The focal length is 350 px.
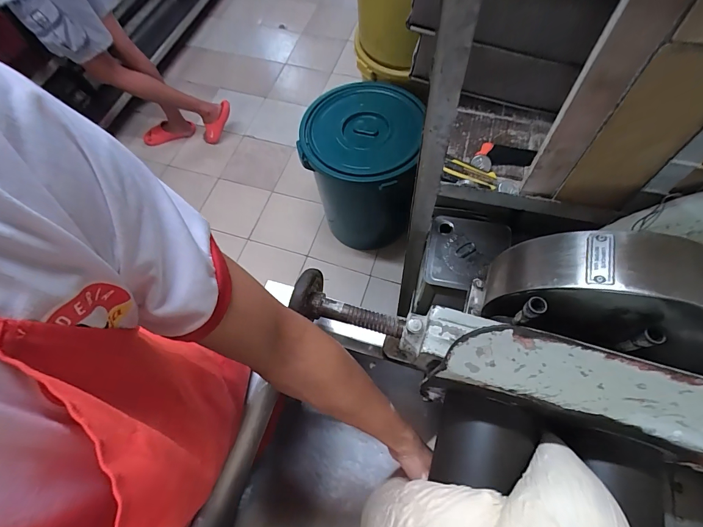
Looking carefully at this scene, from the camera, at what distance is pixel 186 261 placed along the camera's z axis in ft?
0.771

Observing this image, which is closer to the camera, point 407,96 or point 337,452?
point 337,452

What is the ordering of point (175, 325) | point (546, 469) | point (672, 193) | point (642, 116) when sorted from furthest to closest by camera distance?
point (672, 193) → point (642, 116) → point (546, 469) → point (175, 325)

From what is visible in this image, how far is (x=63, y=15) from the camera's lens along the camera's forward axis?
129.9 cm

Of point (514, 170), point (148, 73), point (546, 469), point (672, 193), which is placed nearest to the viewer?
point (546, 469)

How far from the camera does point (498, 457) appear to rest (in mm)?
395

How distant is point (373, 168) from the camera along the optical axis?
3.748 feet

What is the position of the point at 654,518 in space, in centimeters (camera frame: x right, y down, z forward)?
(31.8, 26.7, 37.0)

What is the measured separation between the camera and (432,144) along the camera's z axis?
20.49 inches

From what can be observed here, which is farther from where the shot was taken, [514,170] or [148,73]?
[148,73]

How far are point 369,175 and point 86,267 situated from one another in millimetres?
984

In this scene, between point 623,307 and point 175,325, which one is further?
point 623,307

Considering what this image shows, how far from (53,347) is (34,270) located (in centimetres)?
3.8

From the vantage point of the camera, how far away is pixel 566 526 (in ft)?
0.996

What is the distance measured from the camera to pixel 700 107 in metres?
0.374

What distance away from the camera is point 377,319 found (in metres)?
0.496

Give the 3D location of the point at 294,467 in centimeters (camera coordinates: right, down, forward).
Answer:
(-13.2, 47.1, 81.3)

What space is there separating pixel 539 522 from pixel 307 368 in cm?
24.7

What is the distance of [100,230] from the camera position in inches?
7.33

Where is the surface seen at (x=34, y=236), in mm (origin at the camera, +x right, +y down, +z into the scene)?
(-143, -12, 158)

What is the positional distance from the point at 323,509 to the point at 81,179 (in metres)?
0.849

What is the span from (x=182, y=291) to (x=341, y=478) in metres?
0.723

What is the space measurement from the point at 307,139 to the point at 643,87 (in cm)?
102.2
